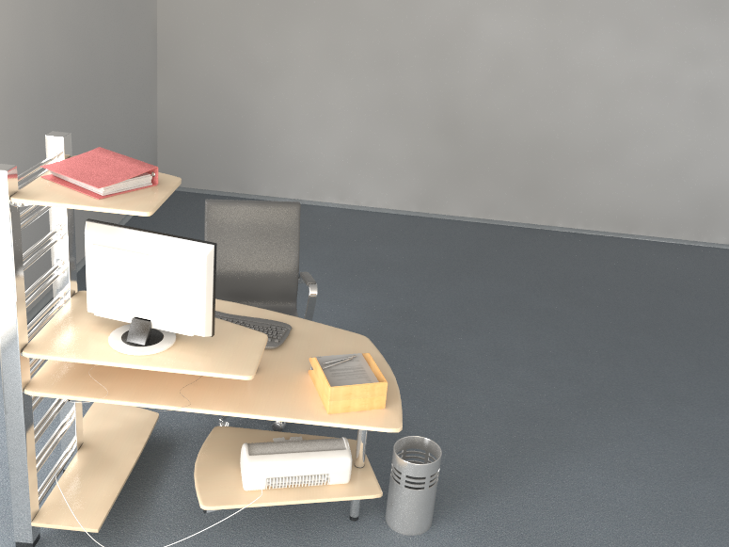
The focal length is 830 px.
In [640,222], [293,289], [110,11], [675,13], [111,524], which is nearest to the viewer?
[111,524]

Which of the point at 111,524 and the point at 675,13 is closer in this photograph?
the point at 111,524

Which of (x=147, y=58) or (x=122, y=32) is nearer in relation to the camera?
(x=122, y=32)

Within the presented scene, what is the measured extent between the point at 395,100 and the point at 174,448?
159 inches

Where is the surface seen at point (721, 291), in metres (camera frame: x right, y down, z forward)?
(2.82, 0.14, 6.51)

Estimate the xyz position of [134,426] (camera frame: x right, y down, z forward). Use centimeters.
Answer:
(-108, 71, 398)

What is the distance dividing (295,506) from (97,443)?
941mm

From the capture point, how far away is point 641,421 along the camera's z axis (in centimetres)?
464

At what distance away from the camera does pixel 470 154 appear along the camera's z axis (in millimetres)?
7311

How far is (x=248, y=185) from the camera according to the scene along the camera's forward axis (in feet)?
24.8

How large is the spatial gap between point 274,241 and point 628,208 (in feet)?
13.8

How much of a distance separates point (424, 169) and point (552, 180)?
45.0 inches

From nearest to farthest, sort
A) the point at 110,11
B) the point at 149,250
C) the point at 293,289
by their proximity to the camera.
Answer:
the point at 149,250, the point at 293,289, the point at 110,11

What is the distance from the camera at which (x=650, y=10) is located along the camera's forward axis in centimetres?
674

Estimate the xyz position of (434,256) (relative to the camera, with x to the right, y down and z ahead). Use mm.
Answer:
(558, -136, 6659)

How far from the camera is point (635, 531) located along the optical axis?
378 centimetres

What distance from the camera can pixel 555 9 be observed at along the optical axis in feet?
22.3

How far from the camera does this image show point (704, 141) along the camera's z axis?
281 inches

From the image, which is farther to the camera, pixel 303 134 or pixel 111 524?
pixel 303 134

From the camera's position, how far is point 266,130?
7.34 m

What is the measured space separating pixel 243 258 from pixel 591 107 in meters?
4.02

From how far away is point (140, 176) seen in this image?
301 centimetres

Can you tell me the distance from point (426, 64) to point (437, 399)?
3419mm
